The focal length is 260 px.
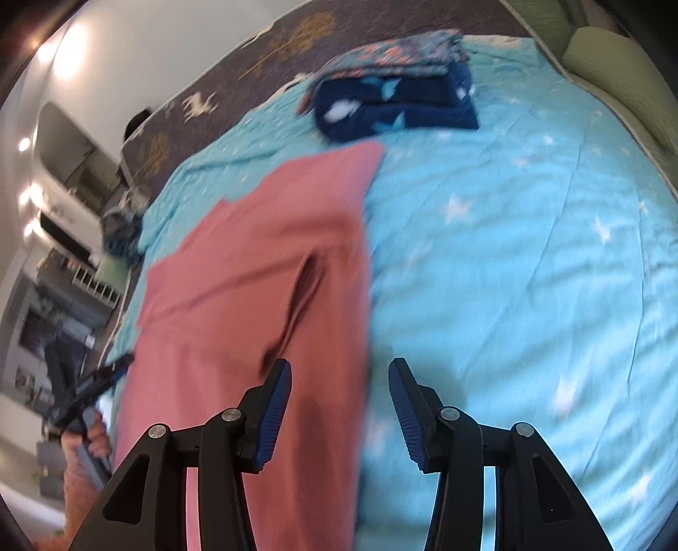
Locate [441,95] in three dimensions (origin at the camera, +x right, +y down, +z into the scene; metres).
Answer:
(0.101, -0.204, 0.189)

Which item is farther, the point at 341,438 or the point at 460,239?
the point at 460,239

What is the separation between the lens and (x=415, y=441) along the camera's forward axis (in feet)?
0.242

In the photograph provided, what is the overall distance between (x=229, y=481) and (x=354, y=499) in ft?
0.246

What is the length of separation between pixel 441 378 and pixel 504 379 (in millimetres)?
31

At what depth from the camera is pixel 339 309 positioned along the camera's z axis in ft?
0.495

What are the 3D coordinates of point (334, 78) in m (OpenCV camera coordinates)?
(-0.007, -0.240, 0.211)

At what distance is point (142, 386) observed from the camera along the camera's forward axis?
237 mm

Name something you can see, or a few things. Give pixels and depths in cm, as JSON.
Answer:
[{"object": "star-print blanket", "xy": [529, 254], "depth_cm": 12.6}]

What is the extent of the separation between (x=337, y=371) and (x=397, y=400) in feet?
0.135

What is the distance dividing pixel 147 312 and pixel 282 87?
748 millimetres

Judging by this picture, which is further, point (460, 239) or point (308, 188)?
point (308, 188)

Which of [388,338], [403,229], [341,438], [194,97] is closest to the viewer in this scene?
[341,438]

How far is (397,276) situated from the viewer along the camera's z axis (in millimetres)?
150

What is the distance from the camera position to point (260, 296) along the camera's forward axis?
0.189 metres

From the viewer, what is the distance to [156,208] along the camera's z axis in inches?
35.24

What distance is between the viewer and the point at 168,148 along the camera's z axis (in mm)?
894

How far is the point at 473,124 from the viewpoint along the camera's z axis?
7.98 inches
